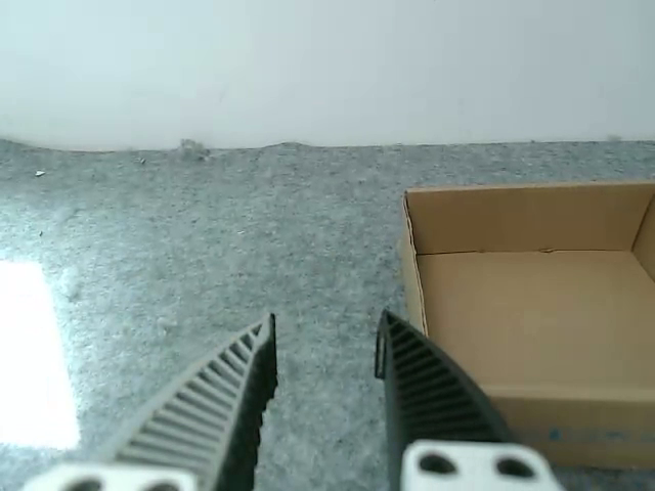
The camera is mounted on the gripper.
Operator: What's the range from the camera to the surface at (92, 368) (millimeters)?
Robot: 301 mm
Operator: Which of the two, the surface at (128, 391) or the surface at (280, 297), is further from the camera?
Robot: the surface at (280, 297)
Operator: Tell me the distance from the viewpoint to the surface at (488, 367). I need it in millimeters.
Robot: 282 mm
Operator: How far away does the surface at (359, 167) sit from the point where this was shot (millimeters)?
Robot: 514 mm
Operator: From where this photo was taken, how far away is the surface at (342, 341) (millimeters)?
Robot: 300 mm
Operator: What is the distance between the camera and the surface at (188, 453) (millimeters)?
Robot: 79 mm
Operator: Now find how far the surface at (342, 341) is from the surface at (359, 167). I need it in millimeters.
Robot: 263 mm
